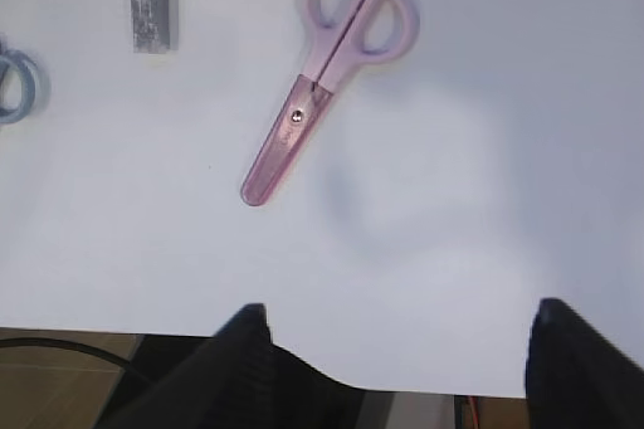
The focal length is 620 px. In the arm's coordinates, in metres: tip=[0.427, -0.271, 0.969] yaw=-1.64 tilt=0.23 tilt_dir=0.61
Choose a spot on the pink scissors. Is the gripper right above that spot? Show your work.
Pink scissors: at (318, 68)
Going straight down, the gripper lands at: (443, 153)
Offset right in the picture ~ -0.059 m
Offset up in the picture ~ 0.038 m
Picture right, in the arm's axes = (cos(yaw), sin(yaw)) = (cos(-1.64), sin(-1.64)) = (-0.069, -0.998)
Picture up, in the arm's axes = (-sin(yaw), cos(yaw)) = (0.998, -0.069)
Move = offset right * picture right + offset up * picture up = -0.059 * (-0.069, -0.998) + 0.038 * (0.998, -0.069) = (0.042, 0.056) m
New position = tip + move = (0.427, -0.271) + (0.042, 0.056) = (0.469, -0.215) m
Length of the move = sqrt(0.042**2 + 0.056**2) = 0.070 m
Lined up (within 0.02 m)? 0.070 >= 0.02, so no
